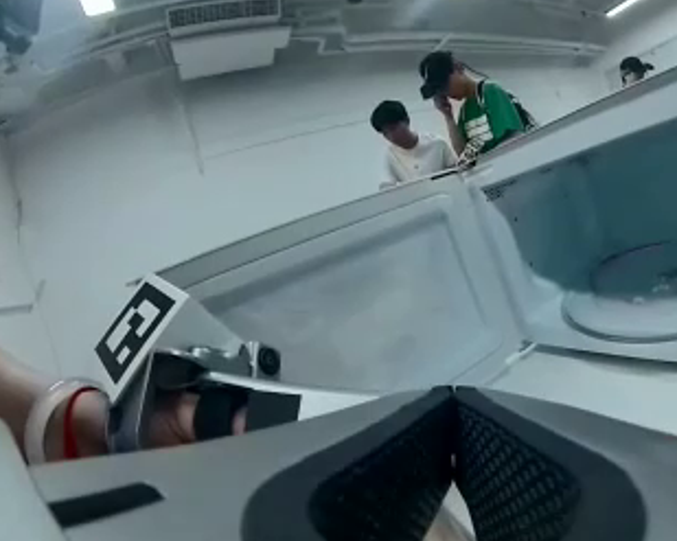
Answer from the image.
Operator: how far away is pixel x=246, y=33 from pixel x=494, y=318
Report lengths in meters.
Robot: They're about 3.116 meters apart.
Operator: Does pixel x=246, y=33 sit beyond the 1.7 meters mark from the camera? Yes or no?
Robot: Yes.
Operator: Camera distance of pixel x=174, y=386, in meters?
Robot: Depth: 0.173 meters.
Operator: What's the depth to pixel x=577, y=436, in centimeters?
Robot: Somewhere near 6.1 centimeters.
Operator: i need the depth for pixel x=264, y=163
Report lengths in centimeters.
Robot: That's 309.1 centimeters.
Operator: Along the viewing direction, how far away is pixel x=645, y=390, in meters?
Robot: 0.202 meters or so.
